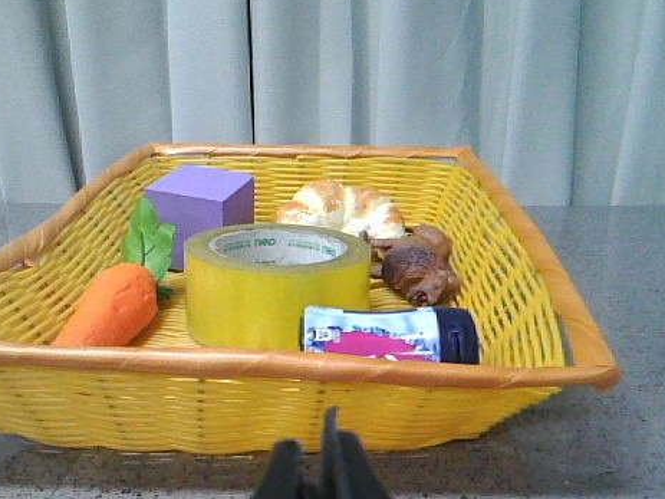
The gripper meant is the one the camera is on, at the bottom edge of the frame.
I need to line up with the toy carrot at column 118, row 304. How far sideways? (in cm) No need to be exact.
Left by 11 cm.
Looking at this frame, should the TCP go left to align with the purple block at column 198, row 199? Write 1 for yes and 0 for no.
1
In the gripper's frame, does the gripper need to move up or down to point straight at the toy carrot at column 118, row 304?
Down.
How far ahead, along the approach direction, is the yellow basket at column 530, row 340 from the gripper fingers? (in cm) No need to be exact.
Approximately 19 cm.
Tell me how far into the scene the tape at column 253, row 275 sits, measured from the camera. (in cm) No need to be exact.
Approximately 37 cm.
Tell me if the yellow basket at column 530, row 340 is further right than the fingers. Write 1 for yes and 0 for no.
1
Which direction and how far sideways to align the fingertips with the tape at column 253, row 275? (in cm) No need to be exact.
Left by 3 cm.
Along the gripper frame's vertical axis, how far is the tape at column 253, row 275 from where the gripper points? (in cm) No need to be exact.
Down by 5 cm.
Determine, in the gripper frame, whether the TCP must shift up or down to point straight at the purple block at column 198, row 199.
Down.
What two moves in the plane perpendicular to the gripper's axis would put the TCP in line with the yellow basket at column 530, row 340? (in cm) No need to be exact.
Right by 10 cm and down by 6 cm.
